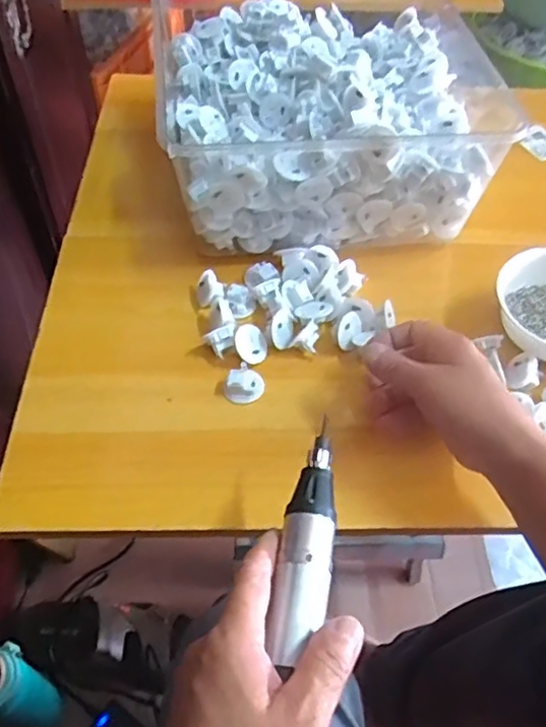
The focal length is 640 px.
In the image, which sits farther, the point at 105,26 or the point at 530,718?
the point at 105,26

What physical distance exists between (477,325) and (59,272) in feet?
1.31

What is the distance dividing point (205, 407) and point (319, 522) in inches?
6.69

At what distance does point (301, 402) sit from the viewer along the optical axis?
1.698ft

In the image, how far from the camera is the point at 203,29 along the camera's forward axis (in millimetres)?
642

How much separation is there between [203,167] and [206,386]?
7.40 inches

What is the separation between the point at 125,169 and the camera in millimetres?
675

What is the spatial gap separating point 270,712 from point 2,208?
0.70m

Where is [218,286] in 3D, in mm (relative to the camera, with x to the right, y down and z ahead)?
(-48, -68, 564)

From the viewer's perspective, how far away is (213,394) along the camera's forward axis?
0.52 m

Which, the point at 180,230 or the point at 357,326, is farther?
the point at 180,230

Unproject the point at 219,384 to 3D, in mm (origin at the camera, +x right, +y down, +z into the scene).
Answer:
(-44, 17, 521)

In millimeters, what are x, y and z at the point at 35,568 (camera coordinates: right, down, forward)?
(-337, 291, 921)

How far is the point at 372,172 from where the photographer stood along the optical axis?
0.53 meters

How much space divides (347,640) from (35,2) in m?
0.90

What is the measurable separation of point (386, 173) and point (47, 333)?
0.32 m

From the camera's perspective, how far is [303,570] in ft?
1.17

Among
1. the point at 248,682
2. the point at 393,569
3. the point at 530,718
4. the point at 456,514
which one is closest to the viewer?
the point at 248,682

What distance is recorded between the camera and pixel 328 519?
375mm

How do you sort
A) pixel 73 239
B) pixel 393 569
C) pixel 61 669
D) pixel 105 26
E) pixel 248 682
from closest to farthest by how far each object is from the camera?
pixel 248 682
pixel 73 239
pixel 61 669
pixel 393 569
pixel 105 26

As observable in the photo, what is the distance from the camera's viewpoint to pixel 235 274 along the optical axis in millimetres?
586

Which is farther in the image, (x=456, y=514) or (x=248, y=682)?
(x=456, y=514)

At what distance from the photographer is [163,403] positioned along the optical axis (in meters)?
0.51
